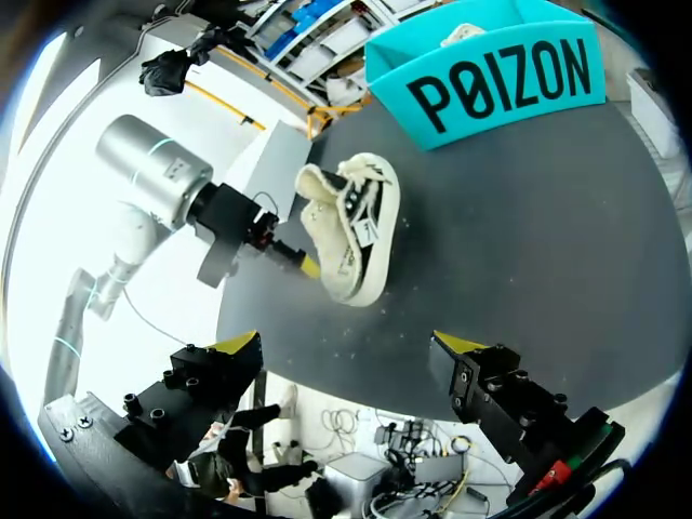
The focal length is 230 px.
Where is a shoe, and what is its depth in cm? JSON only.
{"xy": [349, 215], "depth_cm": 29.4}
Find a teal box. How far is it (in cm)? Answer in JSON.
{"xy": [446, 96], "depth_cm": 23.9}
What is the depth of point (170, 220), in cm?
20.2
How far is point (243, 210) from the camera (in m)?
0.24
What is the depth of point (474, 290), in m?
0.23
